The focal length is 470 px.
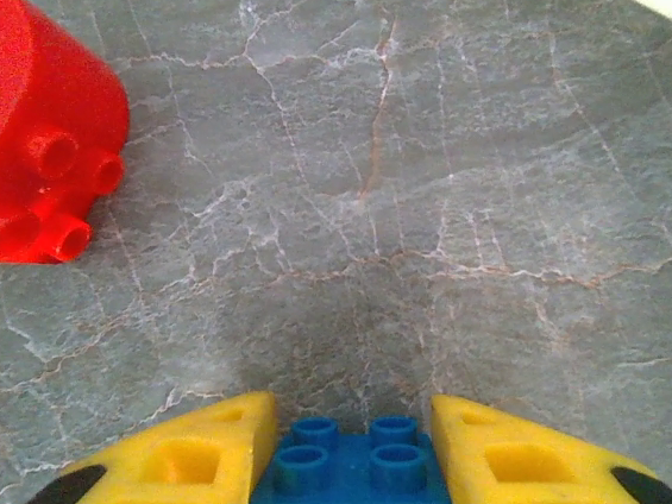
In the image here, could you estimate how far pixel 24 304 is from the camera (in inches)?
4.31

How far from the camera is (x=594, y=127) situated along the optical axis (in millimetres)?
101

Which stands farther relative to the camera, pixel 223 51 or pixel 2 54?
pixel 223 51

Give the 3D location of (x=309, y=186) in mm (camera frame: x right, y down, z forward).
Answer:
(-6, -15, 105)

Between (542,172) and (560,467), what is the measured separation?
0.062m

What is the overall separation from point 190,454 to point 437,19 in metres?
0.102

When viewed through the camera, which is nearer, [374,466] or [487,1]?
[374,466]

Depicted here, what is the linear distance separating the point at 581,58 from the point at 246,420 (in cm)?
10.4

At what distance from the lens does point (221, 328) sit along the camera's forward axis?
0.105 m

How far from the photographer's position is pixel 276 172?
0.348 feet

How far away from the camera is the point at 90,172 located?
0.096 m

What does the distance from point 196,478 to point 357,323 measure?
1.73 inches

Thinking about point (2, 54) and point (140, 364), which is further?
point (140, 364)

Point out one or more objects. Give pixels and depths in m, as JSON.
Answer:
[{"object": "small blue lego", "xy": [351, 478], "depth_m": 0.078}, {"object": "rounded red lego", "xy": [36, 151], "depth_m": 0.082}]

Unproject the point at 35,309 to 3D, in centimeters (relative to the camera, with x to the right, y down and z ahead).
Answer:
(-6.9, 1.3, 10.9)

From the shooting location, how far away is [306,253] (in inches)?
4.12

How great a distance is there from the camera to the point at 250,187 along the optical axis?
0.349ft

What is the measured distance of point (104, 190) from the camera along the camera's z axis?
102 millimetres
